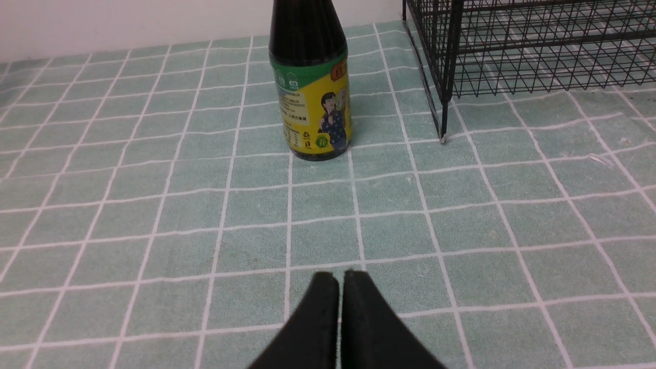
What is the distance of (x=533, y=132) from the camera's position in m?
0.379

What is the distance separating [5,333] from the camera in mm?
275

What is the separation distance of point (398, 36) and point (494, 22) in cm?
10.7

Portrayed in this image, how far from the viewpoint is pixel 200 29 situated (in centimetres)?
54.8

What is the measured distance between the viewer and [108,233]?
0.330m

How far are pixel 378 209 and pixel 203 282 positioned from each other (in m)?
0.127

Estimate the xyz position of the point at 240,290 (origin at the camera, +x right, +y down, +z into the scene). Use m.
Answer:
(-0.056, 0.062, 0.286)

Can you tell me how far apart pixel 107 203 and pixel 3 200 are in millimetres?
88

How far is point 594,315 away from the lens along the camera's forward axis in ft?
0.840

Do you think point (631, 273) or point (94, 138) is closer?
point (631, 273)

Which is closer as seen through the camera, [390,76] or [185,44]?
[390,76]

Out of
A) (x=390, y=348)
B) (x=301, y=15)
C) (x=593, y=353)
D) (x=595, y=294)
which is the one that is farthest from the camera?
(x=301, y=15)

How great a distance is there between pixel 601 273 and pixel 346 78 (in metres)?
0.210

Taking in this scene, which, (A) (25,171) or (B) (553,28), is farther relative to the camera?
(B) (553,28)

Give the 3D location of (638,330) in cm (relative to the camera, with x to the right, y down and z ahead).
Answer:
(16.5, 7.5, 24.8)

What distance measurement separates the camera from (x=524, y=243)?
0.296m

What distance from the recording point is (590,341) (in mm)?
245

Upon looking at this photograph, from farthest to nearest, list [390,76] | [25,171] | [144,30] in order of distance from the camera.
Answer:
[144,30], [390,76], [25,171]

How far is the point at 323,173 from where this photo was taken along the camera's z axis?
0.360 metres

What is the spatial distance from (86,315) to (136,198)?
103mm

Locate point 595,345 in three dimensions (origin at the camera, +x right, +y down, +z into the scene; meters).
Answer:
(0.139, 0.082, 0.244)

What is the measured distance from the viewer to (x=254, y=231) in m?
0.321

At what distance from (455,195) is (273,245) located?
0.135m
